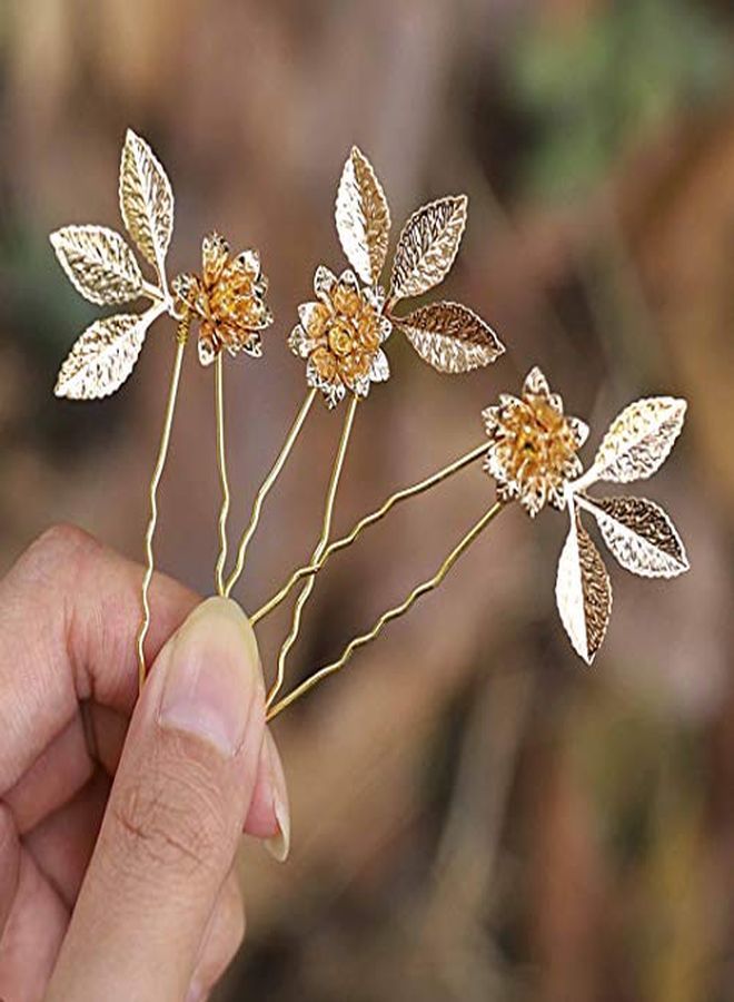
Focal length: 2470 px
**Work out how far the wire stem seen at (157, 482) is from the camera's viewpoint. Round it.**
33 centimeters

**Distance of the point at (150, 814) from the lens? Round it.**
29 centimeters

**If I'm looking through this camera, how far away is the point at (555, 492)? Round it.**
30 centimeters

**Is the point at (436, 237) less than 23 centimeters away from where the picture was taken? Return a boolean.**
false

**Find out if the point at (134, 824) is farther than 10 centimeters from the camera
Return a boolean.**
true

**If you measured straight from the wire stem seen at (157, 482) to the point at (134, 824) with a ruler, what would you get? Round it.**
5 centimeters

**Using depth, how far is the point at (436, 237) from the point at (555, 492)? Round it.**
4 centimeters

